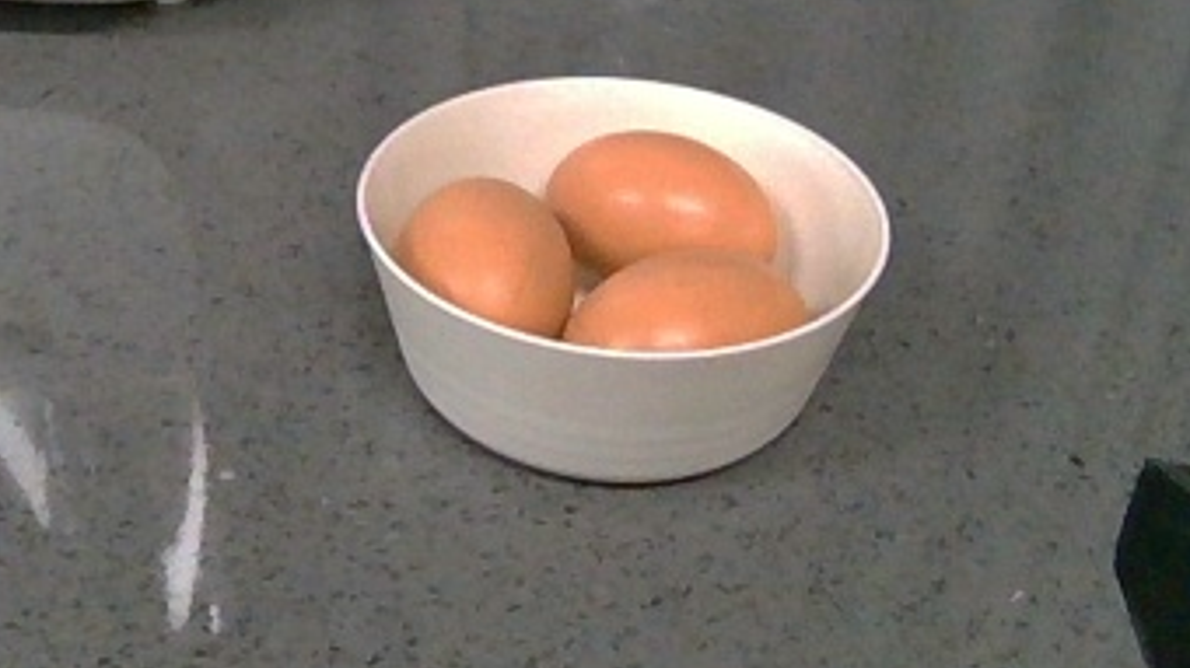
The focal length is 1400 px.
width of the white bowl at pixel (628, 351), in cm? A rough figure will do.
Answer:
About 11 cm.
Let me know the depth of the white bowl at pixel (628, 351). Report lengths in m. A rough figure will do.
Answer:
About 0.27 m.
